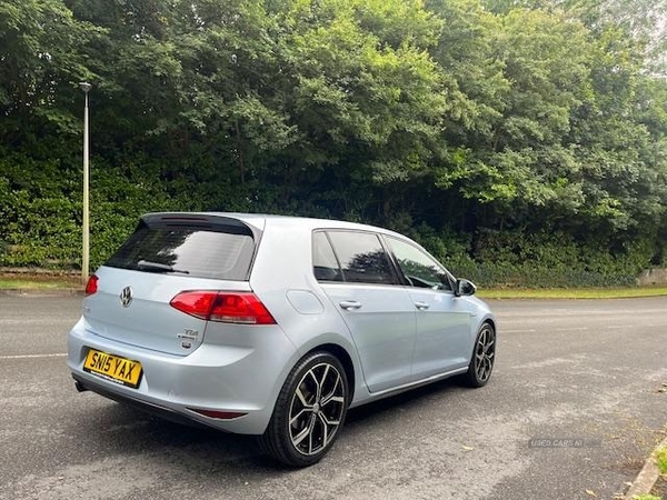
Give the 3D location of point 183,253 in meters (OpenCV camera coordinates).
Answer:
(-1.02, 0.03, 3.59)

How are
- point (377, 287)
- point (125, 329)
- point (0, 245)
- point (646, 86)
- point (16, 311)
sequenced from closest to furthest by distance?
point (125, 329) → point (377, 287) → point (16, 311) → point (0, 245) → point (646, 86)

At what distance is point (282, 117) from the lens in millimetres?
16016

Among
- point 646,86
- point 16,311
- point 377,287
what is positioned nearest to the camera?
point 377,287

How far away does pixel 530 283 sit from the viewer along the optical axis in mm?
28141

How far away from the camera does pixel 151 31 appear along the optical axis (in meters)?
15.2

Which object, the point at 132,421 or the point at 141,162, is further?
the point at 141,162

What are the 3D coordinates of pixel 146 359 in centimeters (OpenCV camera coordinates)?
(-118, 69, 330)

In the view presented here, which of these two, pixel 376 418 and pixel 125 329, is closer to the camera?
pixel 125 329

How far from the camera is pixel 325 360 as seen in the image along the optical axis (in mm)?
3627

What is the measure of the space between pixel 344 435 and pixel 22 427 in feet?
7.98

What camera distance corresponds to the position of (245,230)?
357 centimetres

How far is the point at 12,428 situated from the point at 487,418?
3970 millimetres

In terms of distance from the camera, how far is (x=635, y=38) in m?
33.4

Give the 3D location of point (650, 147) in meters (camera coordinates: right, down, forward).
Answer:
(17.79, -5.76, 29.38)

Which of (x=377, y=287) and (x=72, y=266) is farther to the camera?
(x=72, y=266)

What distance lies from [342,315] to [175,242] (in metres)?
1.30

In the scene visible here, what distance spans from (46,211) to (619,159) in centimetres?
2665

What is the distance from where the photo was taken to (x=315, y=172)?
70.1 feet

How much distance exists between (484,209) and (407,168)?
8310mm

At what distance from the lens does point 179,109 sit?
15953 millimetres

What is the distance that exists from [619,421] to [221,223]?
169 inches

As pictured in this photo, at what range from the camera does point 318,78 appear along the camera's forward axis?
15766 millimetres
